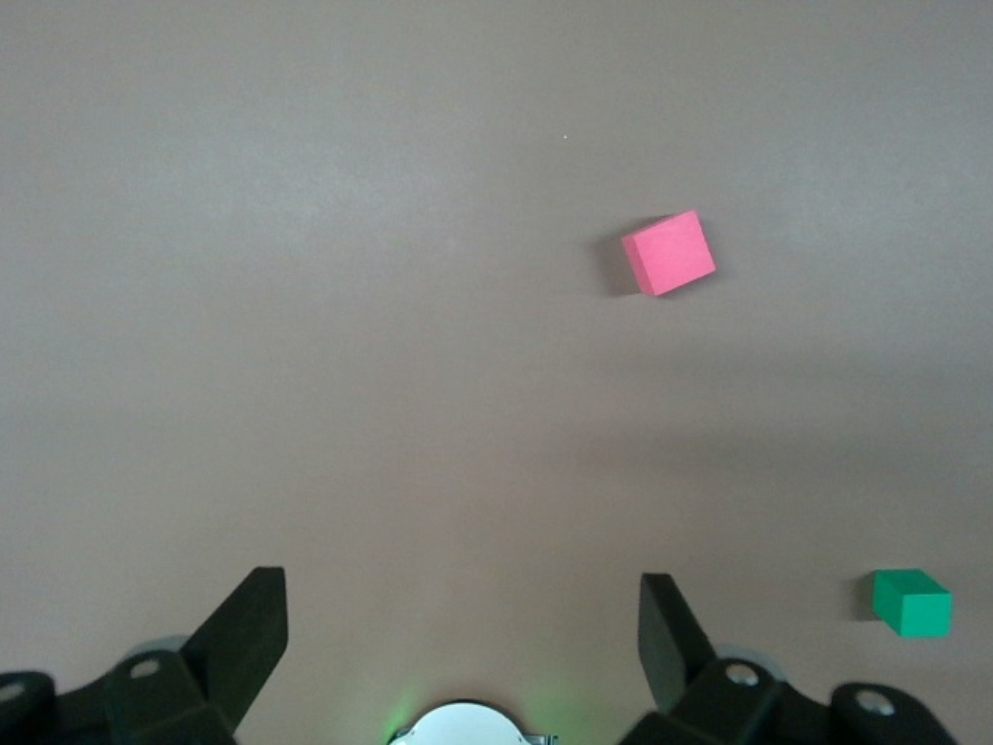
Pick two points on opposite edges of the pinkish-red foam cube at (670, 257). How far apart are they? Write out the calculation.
Physical size ≈ 5.9 cm
Edges: (657, 223), (681, 284)
Size in pixels = √((681 − 657)² + (284 − 223)²) = 66 px
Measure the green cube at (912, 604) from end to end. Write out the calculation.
Physical size ≈ 6.8 cm
Edges: (912, 570), (912, 635)
Size in pixels = 635 − 570 = 65 px
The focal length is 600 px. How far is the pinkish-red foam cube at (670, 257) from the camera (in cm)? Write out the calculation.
Depth = focal length × physical size ÷ size in pixels = 600 × 5.9 ÷ 66 = 53.6 cm
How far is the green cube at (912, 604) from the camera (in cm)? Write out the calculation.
Depth = focal length × physical size ÷ size in pixels = 600 × 6.8 ÷ 65 = 62.8 cm
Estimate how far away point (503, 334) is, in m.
0.621
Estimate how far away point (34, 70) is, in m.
0.581
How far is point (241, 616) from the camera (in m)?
0.126
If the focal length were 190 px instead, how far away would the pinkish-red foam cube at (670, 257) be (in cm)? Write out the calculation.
Depth = focal length × physical size ÷ size in pixels = 190 × 5.9 ÷ 66 = 17.0 cm
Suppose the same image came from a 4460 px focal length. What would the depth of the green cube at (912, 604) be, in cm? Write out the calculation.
Depth = focal length × physical size ÷ size in pixels = 4460 × 6.8 ÷ 65 = 466.6 cm
